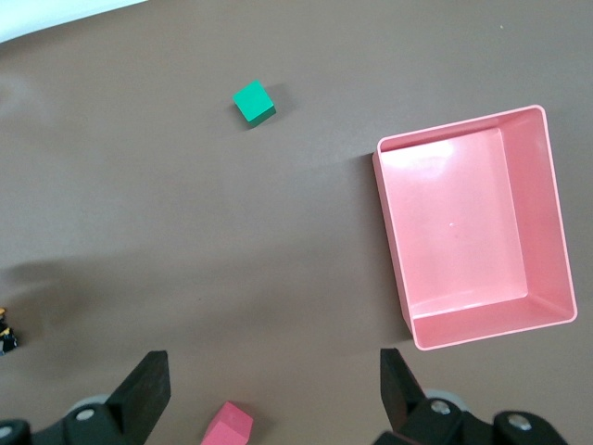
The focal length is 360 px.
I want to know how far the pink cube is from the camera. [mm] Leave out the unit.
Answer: 587
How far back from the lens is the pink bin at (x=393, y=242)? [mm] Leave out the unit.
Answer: 569
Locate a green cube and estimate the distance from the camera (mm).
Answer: (x=253, y=102), 557 mm
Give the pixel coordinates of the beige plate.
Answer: not in frame
